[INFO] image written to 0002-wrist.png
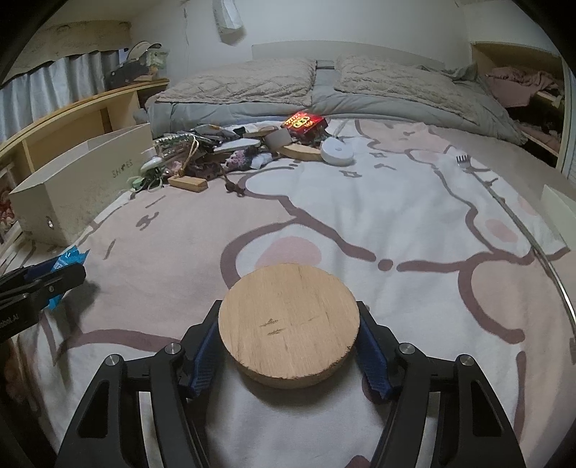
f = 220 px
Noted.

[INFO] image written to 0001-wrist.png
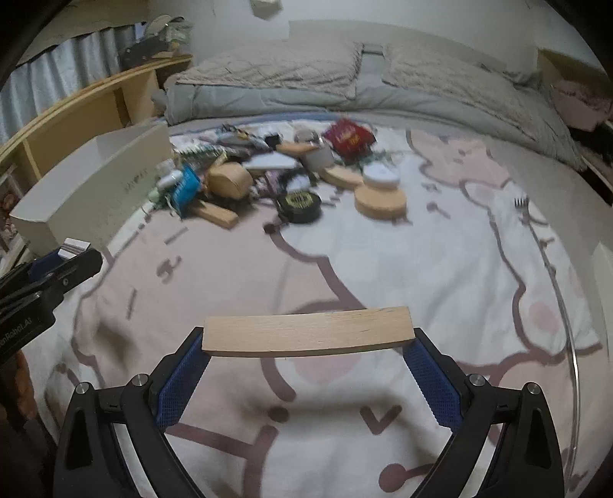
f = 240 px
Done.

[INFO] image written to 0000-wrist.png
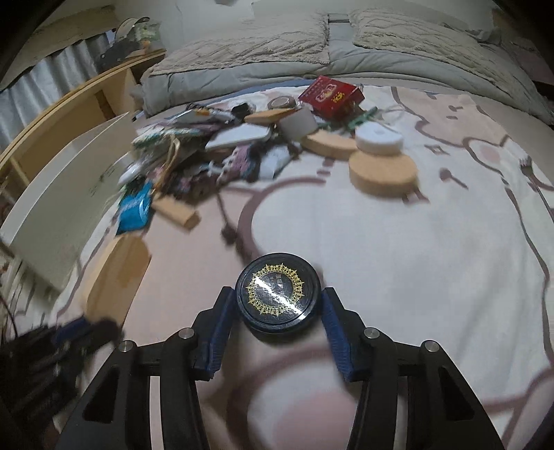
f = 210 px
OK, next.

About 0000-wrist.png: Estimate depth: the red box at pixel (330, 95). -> 22.9 cm
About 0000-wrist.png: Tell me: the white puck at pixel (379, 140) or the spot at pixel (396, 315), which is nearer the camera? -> the spot at pixel (396, 315)
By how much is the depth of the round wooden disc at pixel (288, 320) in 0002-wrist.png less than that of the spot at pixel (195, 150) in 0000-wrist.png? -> 14.6 cm
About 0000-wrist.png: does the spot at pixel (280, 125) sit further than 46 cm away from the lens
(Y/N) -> N
